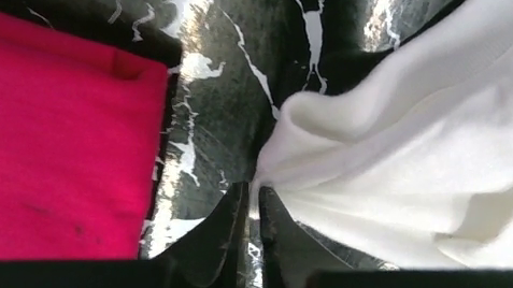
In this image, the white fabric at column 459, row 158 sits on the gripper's right.
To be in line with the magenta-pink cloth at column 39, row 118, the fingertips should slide 7 cm left.
